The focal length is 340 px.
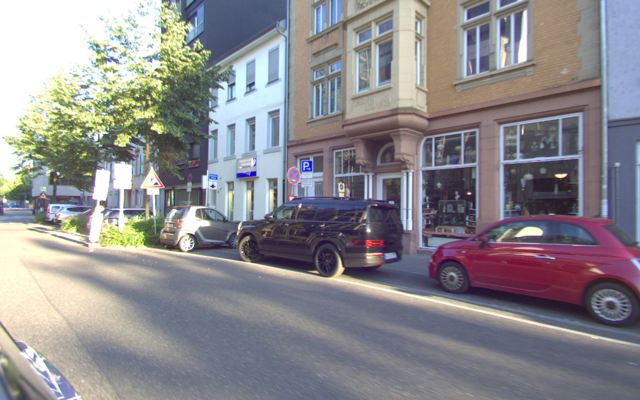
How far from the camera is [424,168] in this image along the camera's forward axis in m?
11.5

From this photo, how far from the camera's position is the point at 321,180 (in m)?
15.2

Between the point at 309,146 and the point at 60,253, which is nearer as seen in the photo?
the point at 60,253

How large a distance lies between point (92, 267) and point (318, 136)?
969 cm

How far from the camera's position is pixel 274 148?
17.9 metres

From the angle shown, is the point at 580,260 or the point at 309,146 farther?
the point at 309,146

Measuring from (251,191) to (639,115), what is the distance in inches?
626

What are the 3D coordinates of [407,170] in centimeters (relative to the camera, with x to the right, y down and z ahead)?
(292, -97, 1142)

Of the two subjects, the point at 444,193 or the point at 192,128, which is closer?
the point at 192,128

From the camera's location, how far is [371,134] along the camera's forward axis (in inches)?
458

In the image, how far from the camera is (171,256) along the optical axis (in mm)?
10450

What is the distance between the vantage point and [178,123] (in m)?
15.5

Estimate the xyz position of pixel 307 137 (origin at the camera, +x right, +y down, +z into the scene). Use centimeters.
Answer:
(-55, -275, 1553)

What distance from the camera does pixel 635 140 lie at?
302 inches

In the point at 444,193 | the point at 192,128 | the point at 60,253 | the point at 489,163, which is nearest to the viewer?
the point at 489,163

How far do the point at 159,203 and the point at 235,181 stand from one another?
12.5 m

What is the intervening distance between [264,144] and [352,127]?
7428 millimetres

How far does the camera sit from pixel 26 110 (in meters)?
30.7

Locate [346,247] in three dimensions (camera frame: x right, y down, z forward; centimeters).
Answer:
(55, 96, 716)

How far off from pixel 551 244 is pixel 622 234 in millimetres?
858

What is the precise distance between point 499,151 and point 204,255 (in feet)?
30.5

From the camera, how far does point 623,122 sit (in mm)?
7815

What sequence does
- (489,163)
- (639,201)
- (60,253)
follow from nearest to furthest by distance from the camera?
(639,201)
(489,163)
(60,253)
